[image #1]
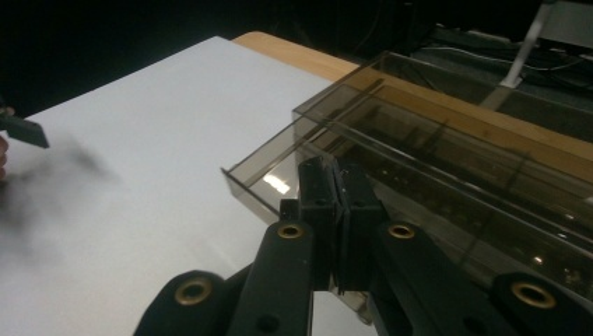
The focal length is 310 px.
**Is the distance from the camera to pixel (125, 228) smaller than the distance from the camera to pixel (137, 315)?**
no

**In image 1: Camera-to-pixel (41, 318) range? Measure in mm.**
242

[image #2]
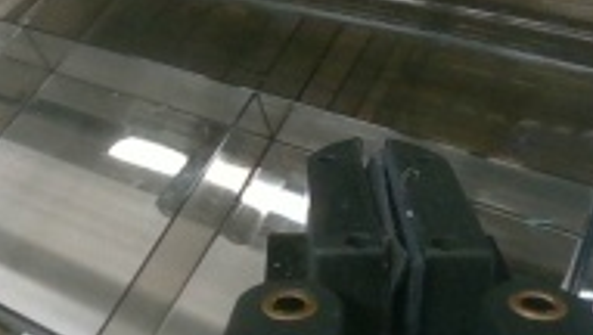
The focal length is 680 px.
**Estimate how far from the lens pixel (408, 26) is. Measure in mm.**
135

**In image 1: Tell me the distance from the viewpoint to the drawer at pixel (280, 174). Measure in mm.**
240

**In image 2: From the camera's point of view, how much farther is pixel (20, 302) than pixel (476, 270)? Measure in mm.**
154

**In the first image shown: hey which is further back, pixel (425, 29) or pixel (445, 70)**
pixel (425, 29)

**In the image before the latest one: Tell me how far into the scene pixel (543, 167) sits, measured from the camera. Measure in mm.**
242

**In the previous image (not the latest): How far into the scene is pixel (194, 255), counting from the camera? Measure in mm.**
272

